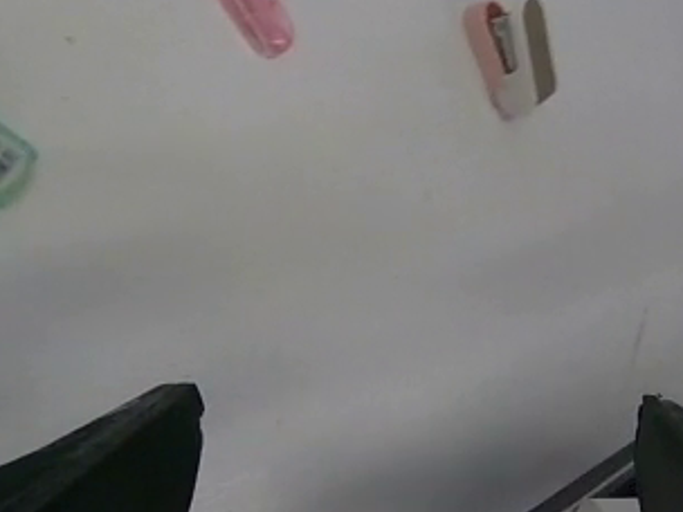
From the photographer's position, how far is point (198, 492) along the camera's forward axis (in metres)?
0.37

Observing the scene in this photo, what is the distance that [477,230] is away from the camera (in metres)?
0.50

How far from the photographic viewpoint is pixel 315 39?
432 millimetres

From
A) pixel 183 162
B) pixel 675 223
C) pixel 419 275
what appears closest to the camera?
pixel 183 162

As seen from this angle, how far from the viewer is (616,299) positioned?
588mm

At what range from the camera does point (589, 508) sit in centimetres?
17.8

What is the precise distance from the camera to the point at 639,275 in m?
0.61

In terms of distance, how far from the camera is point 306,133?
42.2cm

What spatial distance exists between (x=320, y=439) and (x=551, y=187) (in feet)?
0.77

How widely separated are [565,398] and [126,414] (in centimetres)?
44.8

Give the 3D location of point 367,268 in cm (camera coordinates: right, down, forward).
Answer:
(1.4, 0.6, 44.0)

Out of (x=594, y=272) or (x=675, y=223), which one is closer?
(x=594, y=272)

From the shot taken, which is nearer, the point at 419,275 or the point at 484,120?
the point at 419,275

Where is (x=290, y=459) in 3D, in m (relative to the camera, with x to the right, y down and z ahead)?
(-0.022, 0.092, 0.398)

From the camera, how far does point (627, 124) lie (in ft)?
2.02

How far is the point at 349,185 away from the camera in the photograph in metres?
0.44

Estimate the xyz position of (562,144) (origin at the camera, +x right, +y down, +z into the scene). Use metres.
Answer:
(0.142, -0.071, 0.560)

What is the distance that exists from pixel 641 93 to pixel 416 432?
0.33 meters

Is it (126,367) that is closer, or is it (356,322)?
(126,367)

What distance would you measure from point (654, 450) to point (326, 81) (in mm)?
333

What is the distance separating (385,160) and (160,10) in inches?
5.26

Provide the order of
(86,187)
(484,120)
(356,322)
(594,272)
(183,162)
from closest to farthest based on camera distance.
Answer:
(86,187)
(183,162)
(356,322)
(484,120)
(594,272)

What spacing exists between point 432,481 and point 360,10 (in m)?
0.24
